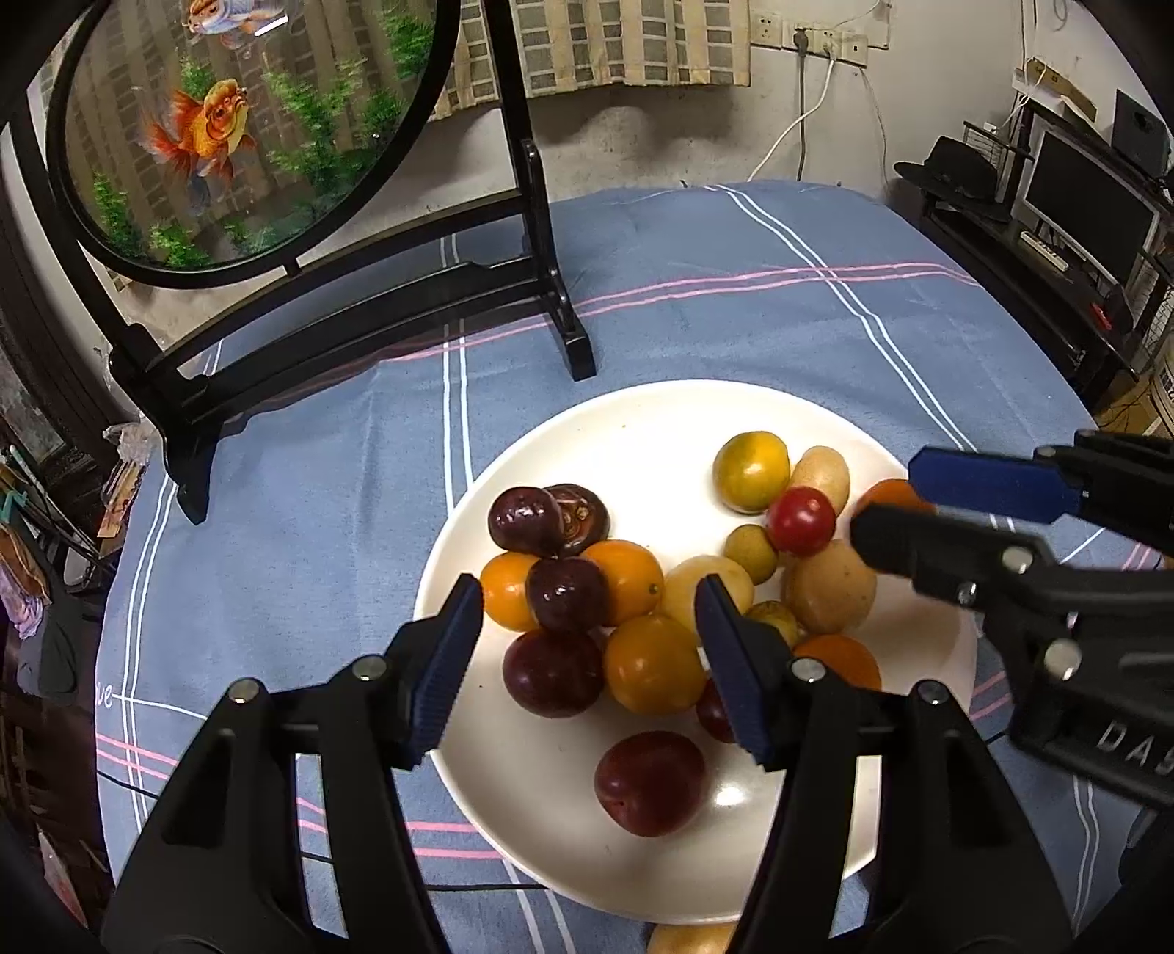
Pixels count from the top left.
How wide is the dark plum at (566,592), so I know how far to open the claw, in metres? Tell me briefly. The dark plum at (566,592) is approximately 0.030 m in width.
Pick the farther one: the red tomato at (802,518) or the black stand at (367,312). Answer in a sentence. Between the black stand at (367,312) and the red tomato at (802,518), the one that lies farther from the camera is the black stand.
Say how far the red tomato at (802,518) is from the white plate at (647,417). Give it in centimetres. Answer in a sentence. The actual distance between the red tomato at (802,518) and the white plate at (647,417) is close to 9.9 cm.
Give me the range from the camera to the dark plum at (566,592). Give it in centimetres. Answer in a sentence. The range from the camera to the dark plum at (566,592) is 15.1 cm.
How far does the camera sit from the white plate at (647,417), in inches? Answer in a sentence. Looking through the camera, the white plate at (647,417) is about 9.2 in away.
